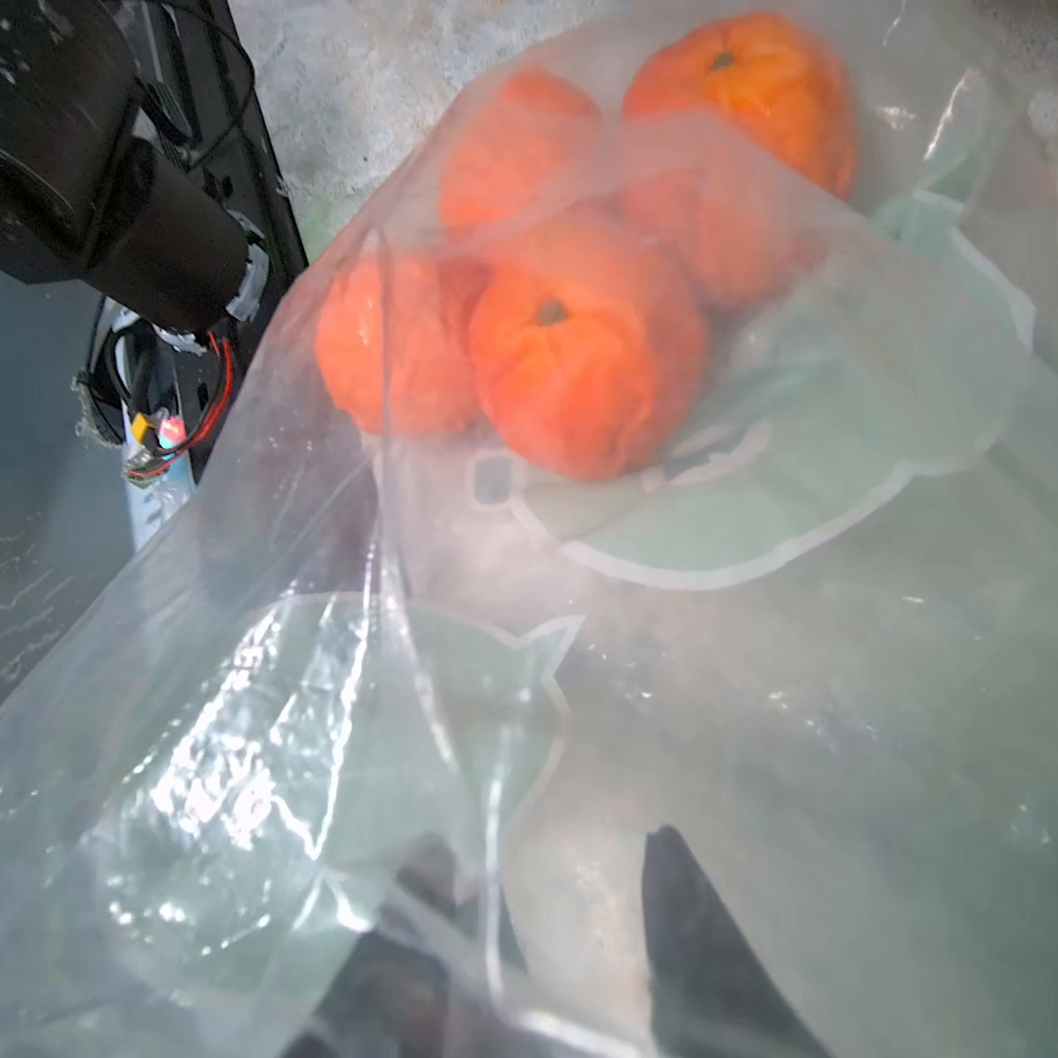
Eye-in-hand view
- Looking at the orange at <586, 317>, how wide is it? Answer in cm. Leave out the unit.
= 7
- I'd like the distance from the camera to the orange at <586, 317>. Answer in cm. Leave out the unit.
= 18
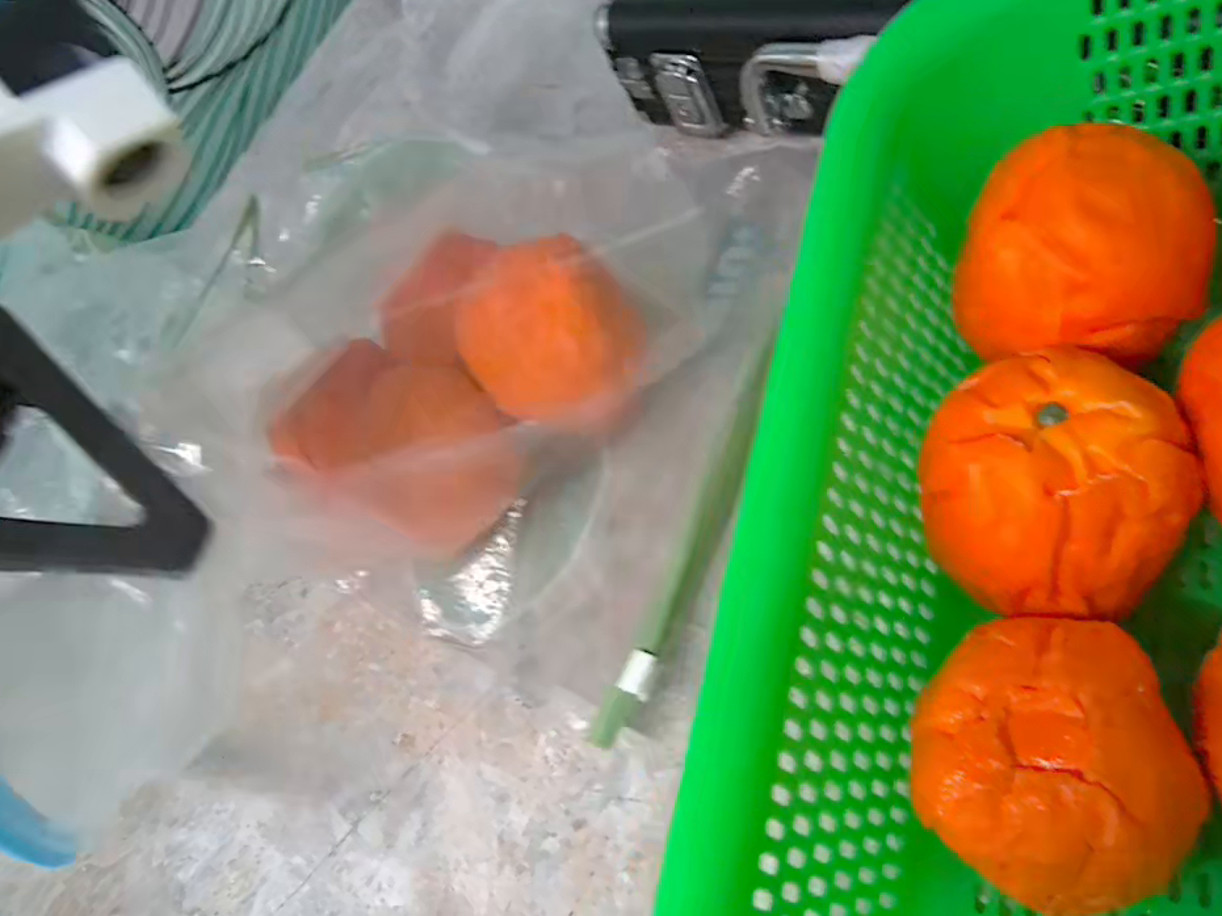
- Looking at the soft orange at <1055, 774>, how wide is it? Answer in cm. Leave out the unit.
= 6
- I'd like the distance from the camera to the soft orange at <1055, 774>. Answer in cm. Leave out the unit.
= 20
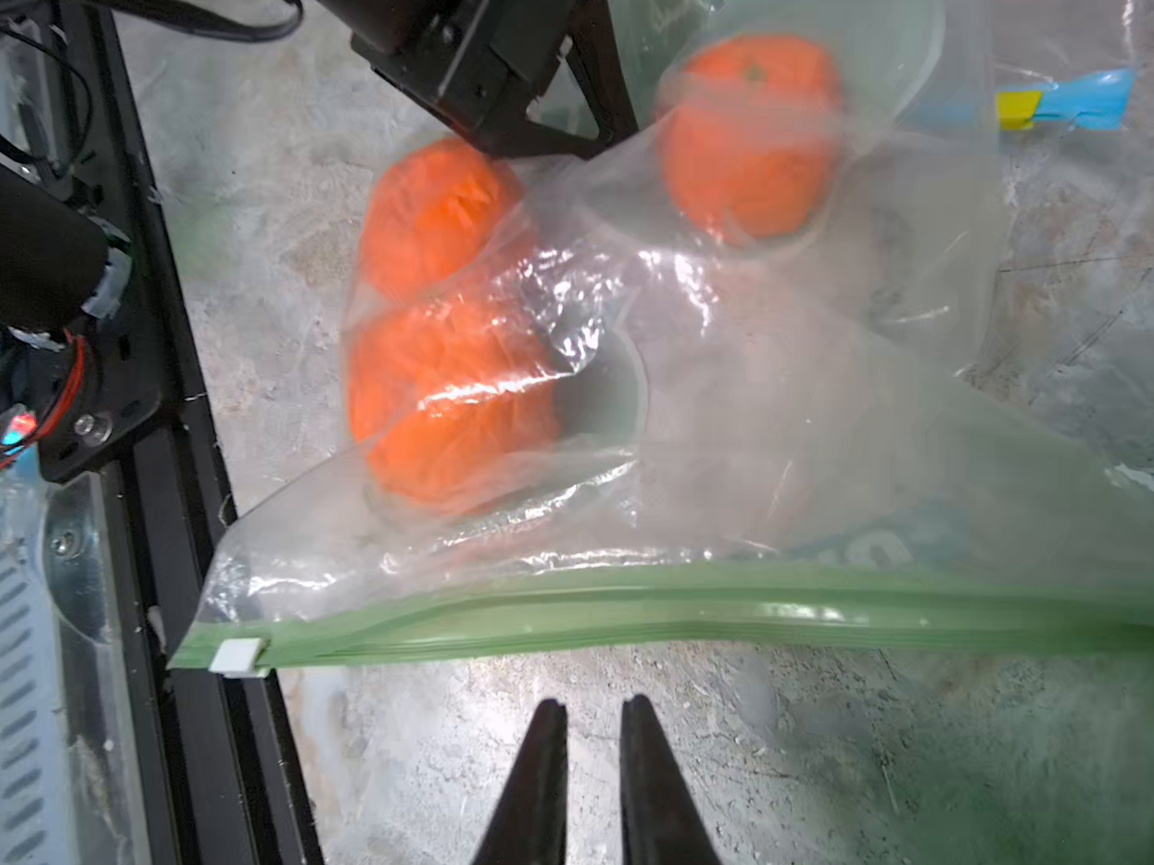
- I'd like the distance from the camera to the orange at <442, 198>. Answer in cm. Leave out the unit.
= 18
